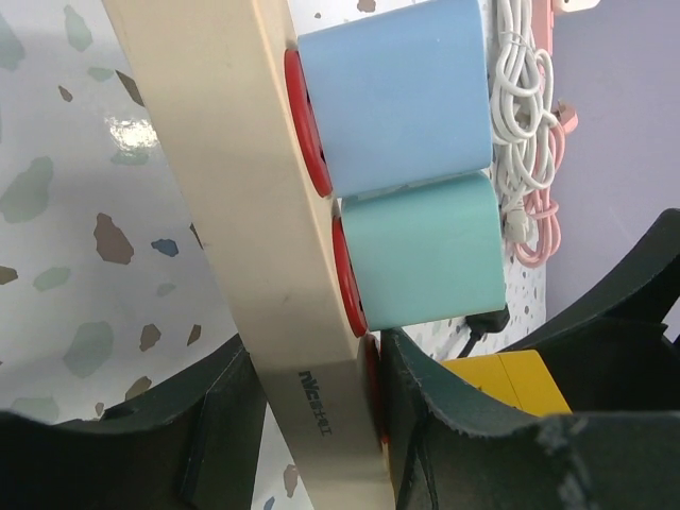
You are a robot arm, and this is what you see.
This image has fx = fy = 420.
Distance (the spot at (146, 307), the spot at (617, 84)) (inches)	25.3
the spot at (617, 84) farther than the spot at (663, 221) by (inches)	15.2
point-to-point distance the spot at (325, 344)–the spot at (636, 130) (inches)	24.6
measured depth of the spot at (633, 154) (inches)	22.1
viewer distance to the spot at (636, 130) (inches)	21.8
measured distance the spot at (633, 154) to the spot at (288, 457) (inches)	23.4
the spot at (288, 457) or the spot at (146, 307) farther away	spot at (288, 457)
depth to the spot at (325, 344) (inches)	4.4
